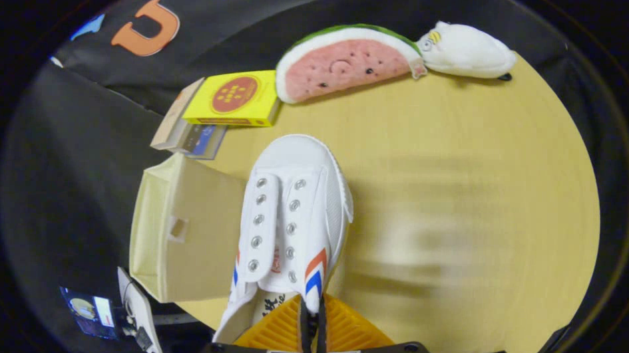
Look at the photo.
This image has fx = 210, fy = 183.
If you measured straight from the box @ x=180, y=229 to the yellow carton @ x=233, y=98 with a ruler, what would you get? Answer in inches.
As the crow flies, the box @ x=180, y=229 to the yellow carton @ x=233, y=98 is 14.4in.
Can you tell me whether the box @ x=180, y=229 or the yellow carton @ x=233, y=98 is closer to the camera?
Of the box @ x=180, y=229 and the yellow carton @ x=233, y=98, the one in front from the camera's view is the box.
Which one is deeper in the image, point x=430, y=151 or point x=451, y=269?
Of point x=451, y=269 and point x=430, y=151, the one with the larger depth is point x=430, y=151.
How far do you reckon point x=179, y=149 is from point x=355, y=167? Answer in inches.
The distance from point x=179, y=149 to point x=355, y=167 is 19.3in.
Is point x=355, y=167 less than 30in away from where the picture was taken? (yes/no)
yes
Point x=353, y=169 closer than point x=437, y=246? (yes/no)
no
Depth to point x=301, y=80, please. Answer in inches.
The distance between the lens and point x=301, y=80 is 14.5in.
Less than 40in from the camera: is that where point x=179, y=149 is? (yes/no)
yes
